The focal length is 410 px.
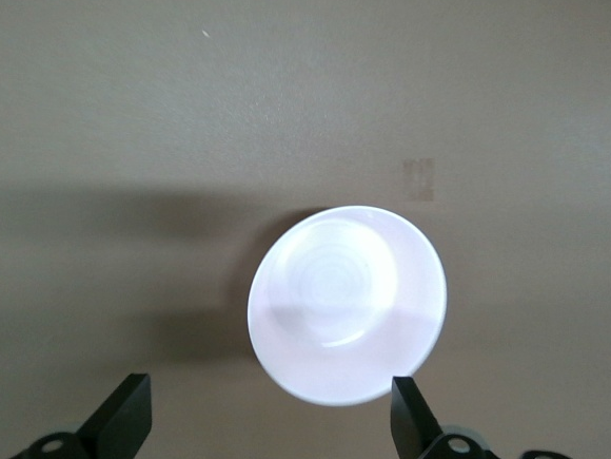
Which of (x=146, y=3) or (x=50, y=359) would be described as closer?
(x=146, y=3)

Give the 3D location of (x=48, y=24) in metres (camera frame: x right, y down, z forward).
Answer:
(-0.139, -0.111, 0.217)

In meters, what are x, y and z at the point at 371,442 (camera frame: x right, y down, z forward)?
(0.051, 0.164, 0.314)

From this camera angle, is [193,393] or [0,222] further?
[193,393]

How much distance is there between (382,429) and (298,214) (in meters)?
0.18

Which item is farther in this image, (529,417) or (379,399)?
(529,417)

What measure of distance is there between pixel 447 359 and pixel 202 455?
0.19m

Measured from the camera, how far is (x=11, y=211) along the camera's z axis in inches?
9.00

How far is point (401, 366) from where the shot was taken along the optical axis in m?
0.27

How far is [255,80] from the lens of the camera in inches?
9.69

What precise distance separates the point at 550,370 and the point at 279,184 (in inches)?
10.83

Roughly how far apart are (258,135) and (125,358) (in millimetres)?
166

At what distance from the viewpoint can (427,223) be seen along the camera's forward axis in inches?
11.38

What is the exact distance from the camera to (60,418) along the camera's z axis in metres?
0.26

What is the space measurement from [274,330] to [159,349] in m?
0.08

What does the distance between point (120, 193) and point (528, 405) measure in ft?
1.17

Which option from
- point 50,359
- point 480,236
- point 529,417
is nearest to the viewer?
point 50,359

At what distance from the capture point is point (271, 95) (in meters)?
0.25

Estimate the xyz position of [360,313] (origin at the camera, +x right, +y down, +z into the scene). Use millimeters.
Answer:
(39, 59, 289)

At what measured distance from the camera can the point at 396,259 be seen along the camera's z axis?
27.9 centimetres

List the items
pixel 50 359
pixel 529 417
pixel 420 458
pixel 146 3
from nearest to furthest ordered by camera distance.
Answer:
pixel 420 458
pixel 146 3
pixel 50 359
pixel 529 417

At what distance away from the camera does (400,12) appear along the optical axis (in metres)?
0.26

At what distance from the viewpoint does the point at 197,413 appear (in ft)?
0.91
